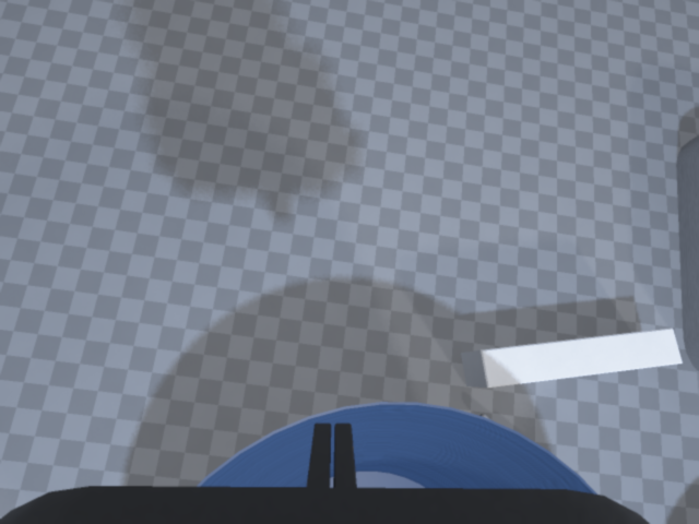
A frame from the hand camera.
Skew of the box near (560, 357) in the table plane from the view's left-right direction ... 7°
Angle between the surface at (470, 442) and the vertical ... 24°
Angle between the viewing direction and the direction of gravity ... 15°
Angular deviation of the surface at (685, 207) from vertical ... 0°
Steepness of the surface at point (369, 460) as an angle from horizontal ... 63°
